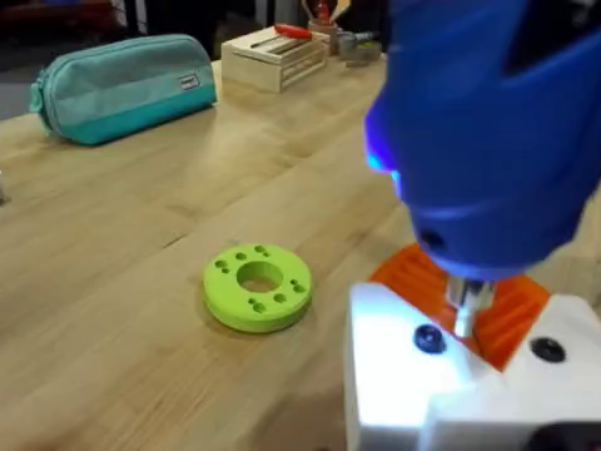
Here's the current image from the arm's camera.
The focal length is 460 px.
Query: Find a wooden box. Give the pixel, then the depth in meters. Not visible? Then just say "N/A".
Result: (282, 57), 0.704 m
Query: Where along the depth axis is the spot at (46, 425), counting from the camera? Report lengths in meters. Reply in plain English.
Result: The spot at (46, 425) sits about 0.283 m away.
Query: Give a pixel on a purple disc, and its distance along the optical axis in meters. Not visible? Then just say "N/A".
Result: N/A
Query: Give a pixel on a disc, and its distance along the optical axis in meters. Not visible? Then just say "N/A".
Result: (257, 287), 0.382 m
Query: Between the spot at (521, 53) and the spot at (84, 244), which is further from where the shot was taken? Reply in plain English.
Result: That's the spot at (84, 244).
